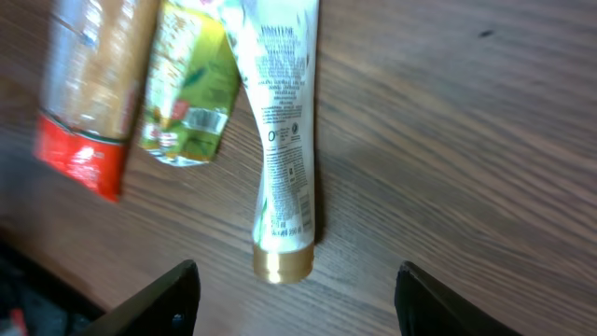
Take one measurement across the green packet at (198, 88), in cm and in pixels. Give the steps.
Actual size ≈ 6.4 cm
Opposite edges: (147, 78), (235, 96)
Size in pixels = sqrt((235 - 147)^2 + (96 - 78)^2) = 90 px
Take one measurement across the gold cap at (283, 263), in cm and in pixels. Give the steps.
Actual size ≈ 4.3 cm
Opposite edges: (254, 264), (312, 263)
Size in pixels = sqrt((312 - 254)^2 + (264 - 263)^2) = 58 px
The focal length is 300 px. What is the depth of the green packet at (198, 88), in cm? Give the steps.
Depth = focal length * actual size / size in pixels = 300 * 6.4 / 90 = 21.3 cm
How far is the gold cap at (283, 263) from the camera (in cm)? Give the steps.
Depth = focal length * actual size / size in pixels = 300 * 4.3 / 58 = 22.2 cm
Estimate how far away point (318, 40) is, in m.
0.218
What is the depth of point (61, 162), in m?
0.272
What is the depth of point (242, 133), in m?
0.253
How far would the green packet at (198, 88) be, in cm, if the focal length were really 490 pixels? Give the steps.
Depth = focal length * actual size / size in pixels = 490 * 6.4 / 90 = 34.8 cm
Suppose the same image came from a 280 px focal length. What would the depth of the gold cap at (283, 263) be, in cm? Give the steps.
Depth = focal length * actual size / size in pixels = 280 * 4.3 / 58 = 20.8 cm
